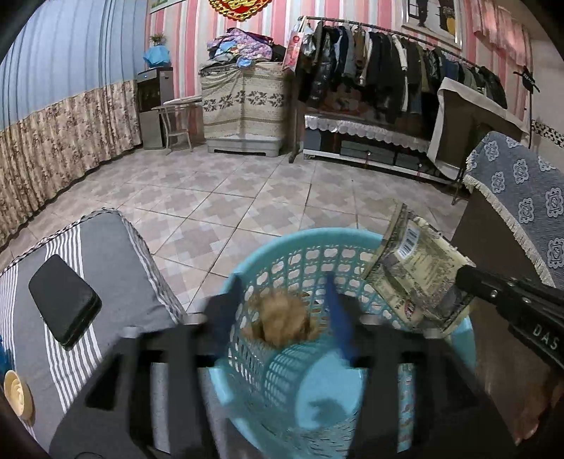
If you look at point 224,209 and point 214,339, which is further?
point 224,209

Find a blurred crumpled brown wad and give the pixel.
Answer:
(282, 323)

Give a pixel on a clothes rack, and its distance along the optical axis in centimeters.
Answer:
(387, 70), 118.7 centimeters

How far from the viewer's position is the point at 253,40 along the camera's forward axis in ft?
4.617

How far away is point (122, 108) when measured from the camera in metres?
1.810

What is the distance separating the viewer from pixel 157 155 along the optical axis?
200.4 centimetres

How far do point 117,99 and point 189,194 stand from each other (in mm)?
1881

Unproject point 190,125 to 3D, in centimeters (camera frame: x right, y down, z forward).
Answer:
(-105.4, -114.0, 216.0)

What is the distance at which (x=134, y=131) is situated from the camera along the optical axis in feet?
6.957

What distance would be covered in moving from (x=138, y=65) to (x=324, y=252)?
311.6cm

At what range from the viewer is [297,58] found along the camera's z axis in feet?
4.285

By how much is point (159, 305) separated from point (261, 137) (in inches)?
71.79

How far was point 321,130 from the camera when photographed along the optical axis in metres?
1.737

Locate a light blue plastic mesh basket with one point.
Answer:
(352,247)

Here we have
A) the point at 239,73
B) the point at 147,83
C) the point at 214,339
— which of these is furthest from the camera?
the point at 147,83

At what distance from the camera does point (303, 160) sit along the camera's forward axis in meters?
1.859

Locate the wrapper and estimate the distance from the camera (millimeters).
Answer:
(415, 275), 167 millimeters

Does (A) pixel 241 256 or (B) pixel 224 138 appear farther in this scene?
(B) pixel 224 138

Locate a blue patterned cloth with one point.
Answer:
(518,198)

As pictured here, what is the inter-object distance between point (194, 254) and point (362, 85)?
5.248 feet

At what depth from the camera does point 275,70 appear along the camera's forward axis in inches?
56.36

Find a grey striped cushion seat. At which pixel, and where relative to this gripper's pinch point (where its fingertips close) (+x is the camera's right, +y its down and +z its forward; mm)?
(105,254), offset (-234, 5, 87)

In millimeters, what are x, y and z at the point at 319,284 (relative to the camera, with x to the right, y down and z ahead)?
(51, 80, 283)
